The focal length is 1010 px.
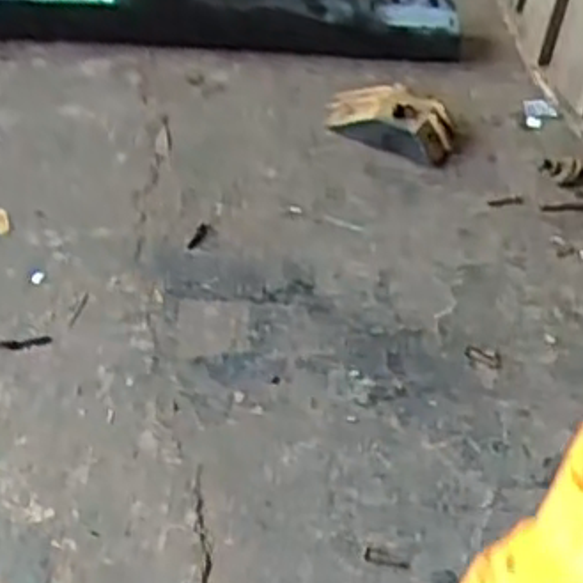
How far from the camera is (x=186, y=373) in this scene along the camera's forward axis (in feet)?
1.980

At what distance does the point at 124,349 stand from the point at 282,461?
0.122 m

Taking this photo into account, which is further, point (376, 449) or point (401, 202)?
point (401, 202)

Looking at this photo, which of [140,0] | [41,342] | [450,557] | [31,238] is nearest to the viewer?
[450,557]

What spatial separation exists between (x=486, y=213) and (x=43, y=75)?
0.355 meters

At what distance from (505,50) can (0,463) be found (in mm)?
532

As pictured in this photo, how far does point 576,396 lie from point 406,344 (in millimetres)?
107

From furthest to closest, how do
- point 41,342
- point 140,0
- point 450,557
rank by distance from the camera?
1. point 140,0
2. point 41,342
3. point 450,557

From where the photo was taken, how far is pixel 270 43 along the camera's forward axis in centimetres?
84.6

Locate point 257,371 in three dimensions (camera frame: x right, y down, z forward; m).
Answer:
(-0.020, 0.048, 0.608)

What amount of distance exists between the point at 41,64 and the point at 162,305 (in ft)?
0.908

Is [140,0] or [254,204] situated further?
[140,0]

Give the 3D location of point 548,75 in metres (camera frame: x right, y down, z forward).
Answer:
(0.202, -0.169, 0.801)

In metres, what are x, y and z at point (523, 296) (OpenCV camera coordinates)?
(0.152, 0.004, 0.660)

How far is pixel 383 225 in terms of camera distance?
70.0 cm

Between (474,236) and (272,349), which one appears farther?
(474,236)

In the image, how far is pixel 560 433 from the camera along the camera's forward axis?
588mm

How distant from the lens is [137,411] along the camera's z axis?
582 millimetres

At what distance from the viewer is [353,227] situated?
70.0cm

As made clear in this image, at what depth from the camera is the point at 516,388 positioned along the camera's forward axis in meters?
0.606

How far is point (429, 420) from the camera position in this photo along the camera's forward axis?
1.926 ft

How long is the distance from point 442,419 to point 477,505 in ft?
0.194

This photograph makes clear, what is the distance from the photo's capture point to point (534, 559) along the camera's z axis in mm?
158
